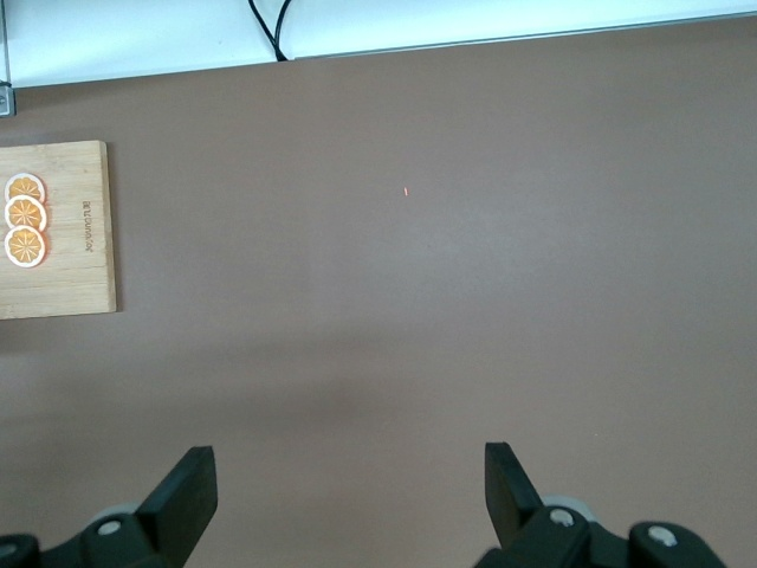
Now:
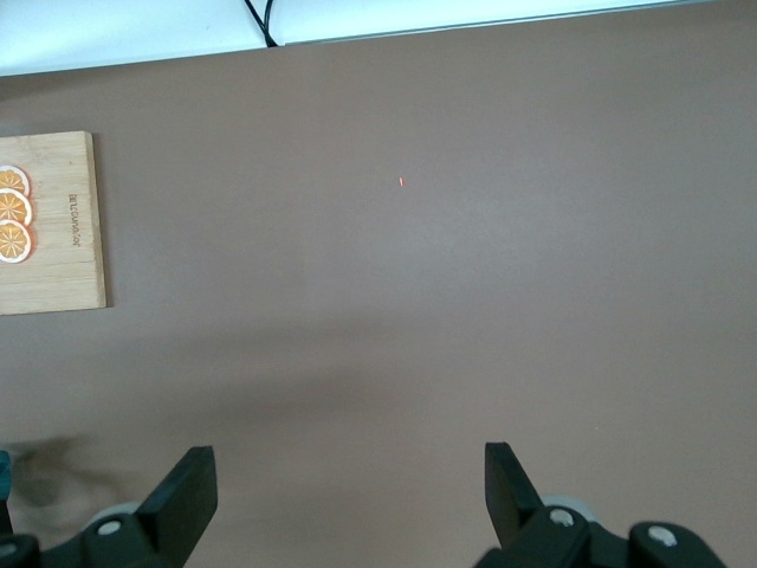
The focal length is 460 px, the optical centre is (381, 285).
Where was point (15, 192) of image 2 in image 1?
[31, 198]
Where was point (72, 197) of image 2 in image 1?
[86, 203]
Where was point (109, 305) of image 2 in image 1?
[119, 310]
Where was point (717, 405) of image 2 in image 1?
[715, 413]
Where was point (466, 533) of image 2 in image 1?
[467, 538]
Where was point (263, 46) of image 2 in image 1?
[273, 60]
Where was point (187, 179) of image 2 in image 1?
[198, 187]
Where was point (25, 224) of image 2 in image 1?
[40, 229]
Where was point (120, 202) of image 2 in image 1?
[132, 209]
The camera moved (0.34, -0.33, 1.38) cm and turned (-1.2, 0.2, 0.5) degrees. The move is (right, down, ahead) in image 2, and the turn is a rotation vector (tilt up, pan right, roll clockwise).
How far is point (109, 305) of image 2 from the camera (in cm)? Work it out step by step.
Same point in image 1: (119, 310)
Lens distortion: small
Corrected for the turn = (119, 310) rotated by (1.2, -0.2, -0.5) degrees = (117, 303)
Parallax in x = 117 - 109 = 8 px, too small to triangulate
Depth by eye ≈ 62.2 cm
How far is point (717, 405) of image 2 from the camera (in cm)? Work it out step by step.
Same point in image 1: (715, 413)
Lens distortion: small
Corrected for the turn = (715, 413) rotated by (1.2, -0.2, -0.5) degrees = (712, 399)
Parallax in y = 399 - 405 = -6 px, too small to triangulate
Depth by eye ≈ 59.2 cm
